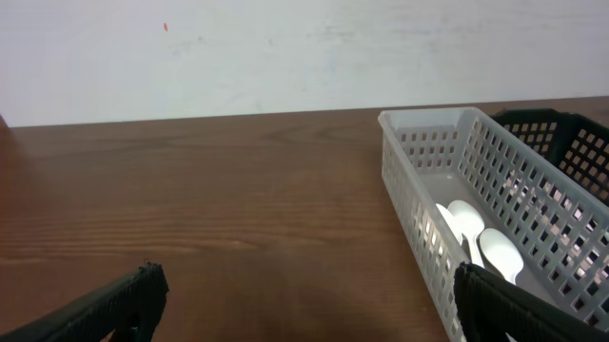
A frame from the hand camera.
I'm aiming for the black basket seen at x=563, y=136: left or right from here?
(A) left
(B) right
=> B
How far does the arm still need to advance before the fingertips are even with the black basket?
(A) 61.1 cm
(B) 28.8 cm
(C) 129.5 cm
=> B
Could you work out how far sideways the hand must move to line up with the white spoon seen at x=500, y=251?
(A) 18.6 cm to the left
(B) 18.6 cm to the right
=> B
How much further along its pointing direction must the tool tip go to reach the level of the white spoon seen at x=500, y=251?
(A) 8.2 cm
(B) 15.9 cm
=> B
